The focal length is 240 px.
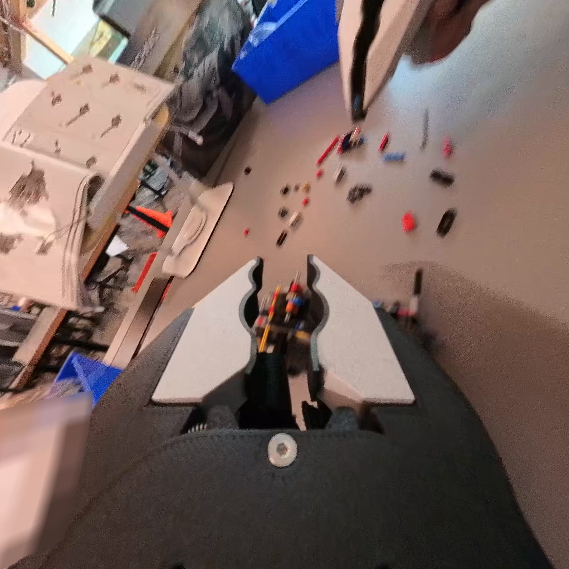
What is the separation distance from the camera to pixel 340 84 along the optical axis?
0.410 m

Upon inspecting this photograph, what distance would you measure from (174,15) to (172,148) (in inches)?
10.05

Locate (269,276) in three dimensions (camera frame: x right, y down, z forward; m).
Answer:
(-0.021, -0.010, 0.322)

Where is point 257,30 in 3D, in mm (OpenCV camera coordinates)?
(-57, -531, 500)

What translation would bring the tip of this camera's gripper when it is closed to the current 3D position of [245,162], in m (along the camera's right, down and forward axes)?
(-0.087, -0.258, 0.382)

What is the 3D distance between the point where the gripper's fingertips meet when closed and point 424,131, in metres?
0.231

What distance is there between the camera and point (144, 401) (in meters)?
0.062

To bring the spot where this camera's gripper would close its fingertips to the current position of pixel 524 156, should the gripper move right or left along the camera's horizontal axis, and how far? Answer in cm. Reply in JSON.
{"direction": "right", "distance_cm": 18.9}

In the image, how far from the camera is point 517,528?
4.2 centimetres

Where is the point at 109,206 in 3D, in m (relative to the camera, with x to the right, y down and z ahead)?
(-0.283, -0.126, 0.386)

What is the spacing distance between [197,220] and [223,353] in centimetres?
52.5

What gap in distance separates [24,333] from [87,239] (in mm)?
2215

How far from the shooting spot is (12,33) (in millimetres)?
4574

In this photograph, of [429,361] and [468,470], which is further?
[429,361]

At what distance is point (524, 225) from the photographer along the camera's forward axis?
17.0cm

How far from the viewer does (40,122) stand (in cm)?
40.8

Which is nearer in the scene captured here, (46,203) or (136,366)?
(136,366)

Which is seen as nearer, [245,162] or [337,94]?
[337,94]

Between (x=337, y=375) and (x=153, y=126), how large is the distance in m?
0.528

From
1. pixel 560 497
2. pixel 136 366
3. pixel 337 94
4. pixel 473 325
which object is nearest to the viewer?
pixel 136 366

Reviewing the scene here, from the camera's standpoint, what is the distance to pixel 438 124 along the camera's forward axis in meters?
0.251

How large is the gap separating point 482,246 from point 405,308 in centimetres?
7.2

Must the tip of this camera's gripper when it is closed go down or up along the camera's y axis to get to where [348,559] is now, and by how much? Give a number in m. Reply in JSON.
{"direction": "down", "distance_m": 0.058}

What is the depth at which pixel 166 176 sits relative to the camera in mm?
4481

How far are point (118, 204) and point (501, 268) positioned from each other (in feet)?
1.654

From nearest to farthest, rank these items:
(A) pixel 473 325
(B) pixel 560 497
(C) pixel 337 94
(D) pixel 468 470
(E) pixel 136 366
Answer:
(D) pixel 468 470 < (E) pixel 136 366 < (B) pixel 560 497 < (A) pixel 473 325 < (C) pixel 337 94

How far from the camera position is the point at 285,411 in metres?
0.109
